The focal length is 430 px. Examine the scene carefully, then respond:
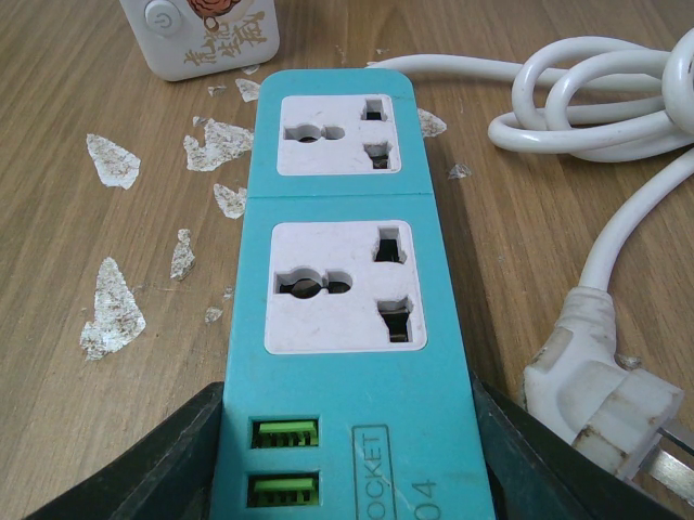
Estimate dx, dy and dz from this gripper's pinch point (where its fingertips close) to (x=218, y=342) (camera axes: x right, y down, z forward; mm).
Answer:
(-37, -10, 25)

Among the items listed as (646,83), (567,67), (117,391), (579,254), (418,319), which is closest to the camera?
(418,319)

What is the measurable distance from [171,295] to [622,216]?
0.15 m

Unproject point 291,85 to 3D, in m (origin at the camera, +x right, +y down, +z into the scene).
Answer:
(-0.018, -0.055, 0.132)

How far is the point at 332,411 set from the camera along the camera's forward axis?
0.260 ft

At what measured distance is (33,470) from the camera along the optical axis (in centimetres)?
10.3

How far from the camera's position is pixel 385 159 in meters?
0.12

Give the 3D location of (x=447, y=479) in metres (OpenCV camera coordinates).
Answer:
(0.017, 0.038, 0.073)

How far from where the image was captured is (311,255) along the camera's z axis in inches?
3.85

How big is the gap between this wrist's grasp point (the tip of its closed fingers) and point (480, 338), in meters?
0.05

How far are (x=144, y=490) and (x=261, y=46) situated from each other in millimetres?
179

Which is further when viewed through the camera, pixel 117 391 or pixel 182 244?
pixel 182 244

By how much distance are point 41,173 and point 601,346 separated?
0.19 meters

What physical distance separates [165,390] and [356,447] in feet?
0.20

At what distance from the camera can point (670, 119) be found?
133mm

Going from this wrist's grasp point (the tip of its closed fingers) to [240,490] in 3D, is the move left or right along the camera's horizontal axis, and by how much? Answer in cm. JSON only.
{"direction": "left", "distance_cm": 1.9}

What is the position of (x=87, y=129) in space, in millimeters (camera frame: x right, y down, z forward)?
(-105, -53, 169)

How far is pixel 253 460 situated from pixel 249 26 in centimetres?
16.8

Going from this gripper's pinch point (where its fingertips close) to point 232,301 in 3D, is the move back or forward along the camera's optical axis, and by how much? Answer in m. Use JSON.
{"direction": "forward", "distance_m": 0.032}

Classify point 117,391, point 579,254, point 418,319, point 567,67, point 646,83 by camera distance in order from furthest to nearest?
point 567,67, point 646,83, point 579,254, point 117,391, point 418,319

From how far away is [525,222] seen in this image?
0.467 ft

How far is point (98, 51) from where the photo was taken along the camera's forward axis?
0.653 feet

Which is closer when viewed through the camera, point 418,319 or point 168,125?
point 418,319

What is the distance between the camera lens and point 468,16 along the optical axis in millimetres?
212

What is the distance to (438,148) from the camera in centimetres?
16.1

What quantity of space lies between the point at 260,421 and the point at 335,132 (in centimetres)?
8.2

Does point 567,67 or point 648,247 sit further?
point 567,67
